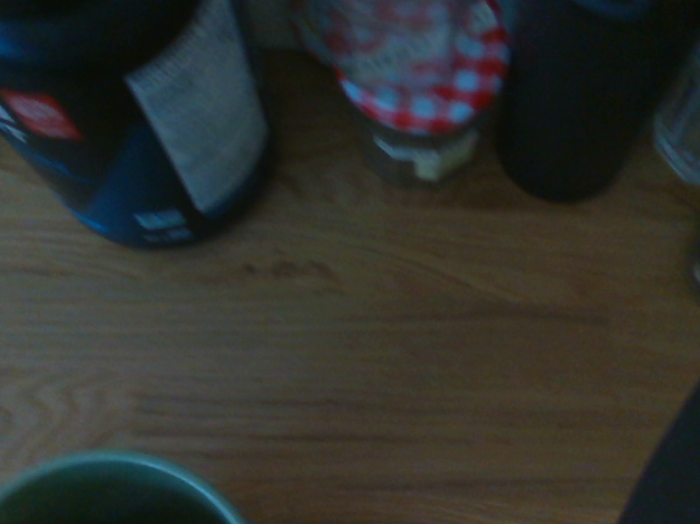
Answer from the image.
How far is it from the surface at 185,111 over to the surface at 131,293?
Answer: Roughly 17.3 centimetres in a straight line.
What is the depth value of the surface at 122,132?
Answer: About 37.4 centimetres from the camera.
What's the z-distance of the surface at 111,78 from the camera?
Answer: Its depth is about 33.4 centimetres.
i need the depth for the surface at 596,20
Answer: The depth is 35.3 centimetres.
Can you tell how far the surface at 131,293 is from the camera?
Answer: Maybe 51.8 centimetres.
